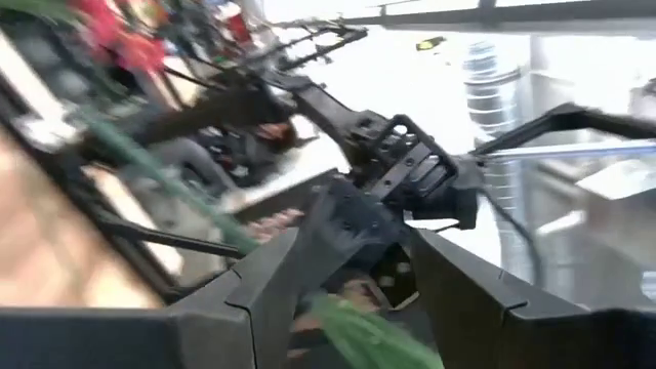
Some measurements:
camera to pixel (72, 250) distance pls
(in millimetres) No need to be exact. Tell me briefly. Somewhere near 535 millimetres.
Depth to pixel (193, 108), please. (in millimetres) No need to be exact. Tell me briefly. Roughly 543 millimetres from the viewpoint.
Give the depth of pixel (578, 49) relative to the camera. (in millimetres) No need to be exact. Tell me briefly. About 1946 millimetres from the camera.
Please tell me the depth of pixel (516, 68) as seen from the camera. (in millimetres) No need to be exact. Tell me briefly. 2212 millimetres.
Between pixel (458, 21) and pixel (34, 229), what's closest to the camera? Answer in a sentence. It's pixel (34, 229).
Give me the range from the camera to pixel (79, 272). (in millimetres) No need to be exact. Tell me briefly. Close to 529 millimetres.
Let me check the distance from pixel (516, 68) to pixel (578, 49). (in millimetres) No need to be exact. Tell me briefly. About 348 millimetres.
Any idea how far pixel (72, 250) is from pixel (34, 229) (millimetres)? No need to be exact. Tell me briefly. 69 millimetres
